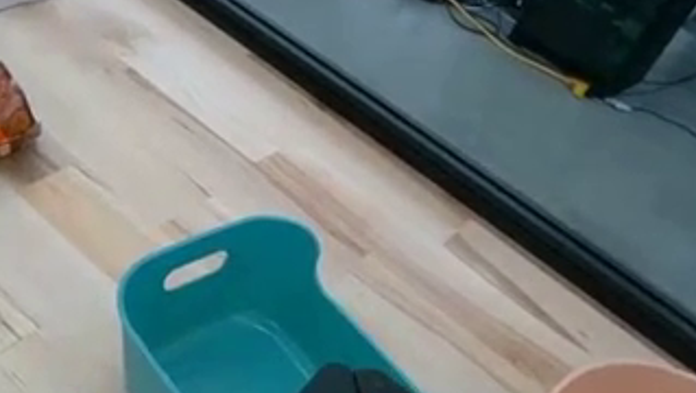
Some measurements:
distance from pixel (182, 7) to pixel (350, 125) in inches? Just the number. 6.5
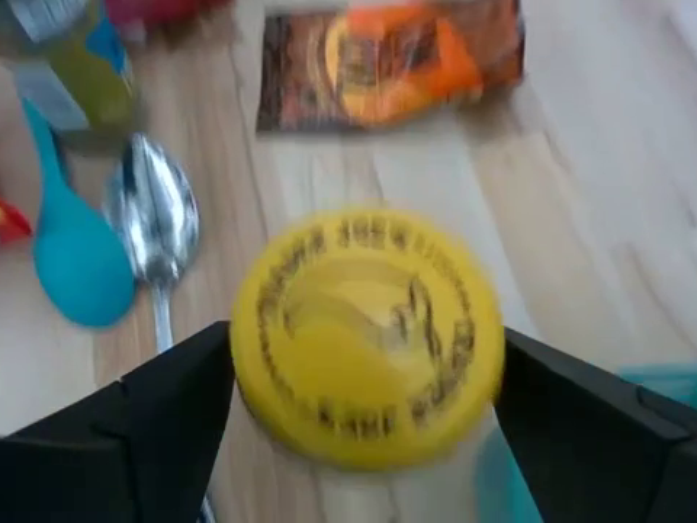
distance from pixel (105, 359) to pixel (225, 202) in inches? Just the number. 3.2
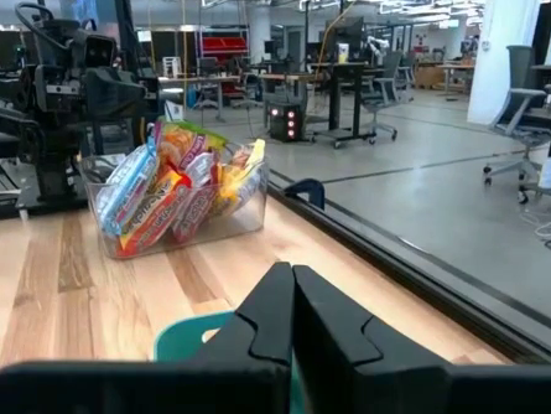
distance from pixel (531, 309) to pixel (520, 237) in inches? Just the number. 34.8
